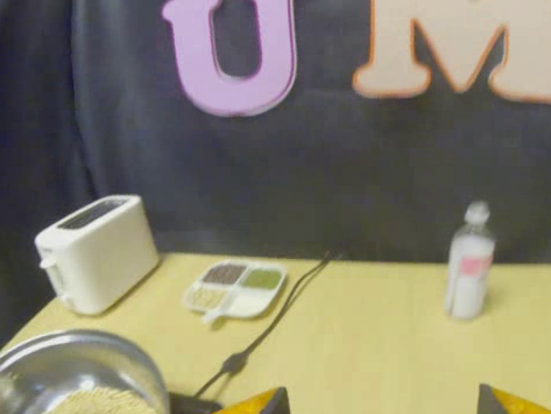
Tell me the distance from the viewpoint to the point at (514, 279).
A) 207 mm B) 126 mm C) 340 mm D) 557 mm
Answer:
D) 557 mm
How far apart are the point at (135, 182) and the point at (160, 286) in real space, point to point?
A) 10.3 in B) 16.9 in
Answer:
A) 10.3 in
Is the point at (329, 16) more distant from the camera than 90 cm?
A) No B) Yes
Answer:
A) No
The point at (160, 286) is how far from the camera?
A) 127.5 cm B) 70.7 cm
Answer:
B) 70.7 cm
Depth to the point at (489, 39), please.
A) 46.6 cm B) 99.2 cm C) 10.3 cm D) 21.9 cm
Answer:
A) 46.6 cm
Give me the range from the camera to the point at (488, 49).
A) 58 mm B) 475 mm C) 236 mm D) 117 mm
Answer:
B) 475 mm
